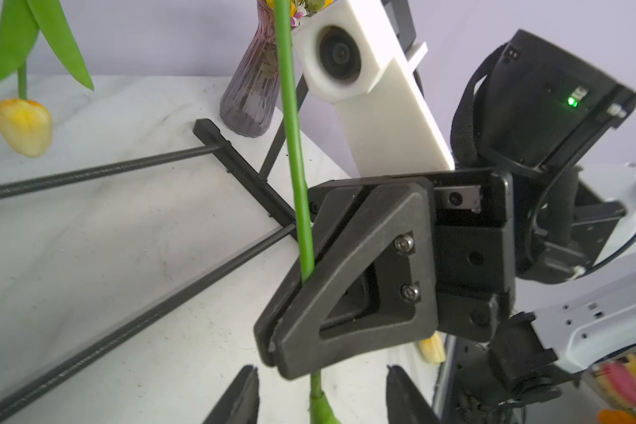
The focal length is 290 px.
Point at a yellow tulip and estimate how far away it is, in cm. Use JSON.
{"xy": [22, 116], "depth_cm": 28.0}
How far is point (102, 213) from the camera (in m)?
0.335
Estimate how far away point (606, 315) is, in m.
0.322
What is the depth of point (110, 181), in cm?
36.8
